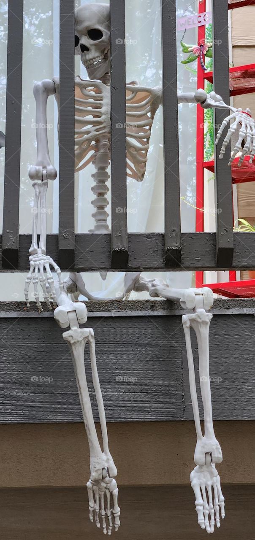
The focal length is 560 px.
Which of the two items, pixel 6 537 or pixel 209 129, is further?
pixel 209 129

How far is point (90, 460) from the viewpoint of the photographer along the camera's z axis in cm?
138

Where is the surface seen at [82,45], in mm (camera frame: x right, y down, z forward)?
(-162, -808, 2006)

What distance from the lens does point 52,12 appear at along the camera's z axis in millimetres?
3127

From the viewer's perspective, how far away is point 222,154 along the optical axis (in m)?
1.41

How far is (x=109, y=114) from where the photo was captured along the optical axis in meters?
1.94

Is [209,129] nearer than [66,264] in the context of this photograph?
No

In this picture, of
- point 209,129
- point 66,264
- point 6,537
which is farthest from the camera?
point 209,129

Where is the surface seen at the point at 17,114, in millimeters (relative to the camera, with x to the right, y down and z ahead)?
(-289, -409, 1463)

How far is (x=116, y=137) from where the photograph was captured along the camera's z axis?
57.1 inches

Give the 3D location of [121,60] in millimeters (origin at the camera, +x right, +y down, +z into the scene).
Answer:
(-15, -556, 1477)

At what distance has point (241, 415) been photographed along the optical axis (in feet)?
5.01

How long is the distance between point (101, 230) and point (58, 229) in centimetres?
61

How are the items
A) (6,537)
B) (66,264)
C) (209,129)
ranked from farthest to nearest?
(209,129) → (6,537) → (66,264)

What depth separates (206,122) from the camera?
291cm

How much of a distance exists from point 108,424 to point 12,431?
27 centimetres

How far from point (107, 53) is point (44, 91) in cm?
38

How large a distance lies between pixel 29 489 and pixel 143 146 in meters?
1.28

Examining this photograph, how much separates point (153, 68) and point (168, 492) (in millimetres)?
2332

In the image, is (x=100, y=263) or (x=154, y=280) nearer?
(x=100, y=263)

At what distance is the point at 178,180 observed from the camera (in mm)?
1433

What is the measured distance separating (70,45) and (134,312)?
741mm

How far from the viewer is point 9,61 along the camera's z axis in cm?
147
